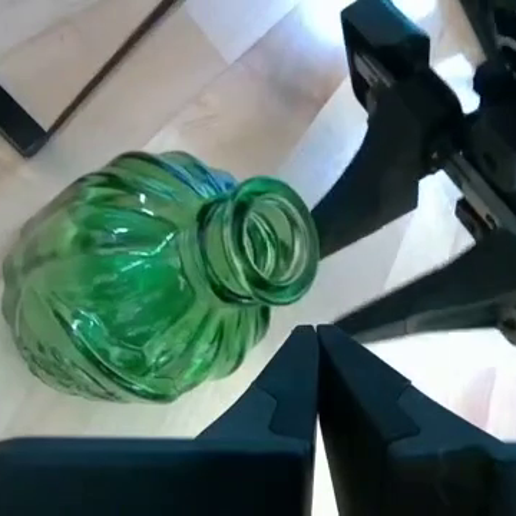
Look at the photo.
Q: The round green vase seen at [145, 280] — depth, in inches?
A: 4.3 inches.
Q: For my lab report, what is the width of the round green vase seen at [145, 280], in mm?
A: 80 millimetres.
